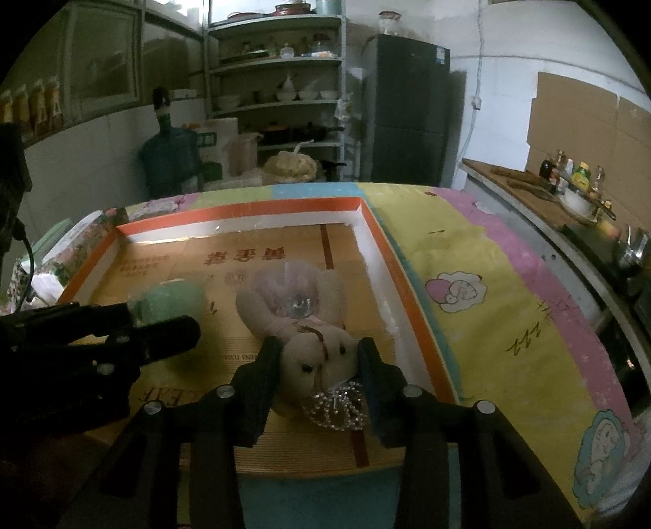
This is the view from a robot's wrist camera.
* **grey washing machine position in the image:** Not in this picture.
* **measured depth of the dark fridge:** 1404 mm.
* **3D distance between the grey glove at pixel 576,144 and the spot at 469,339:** Not in this picture.
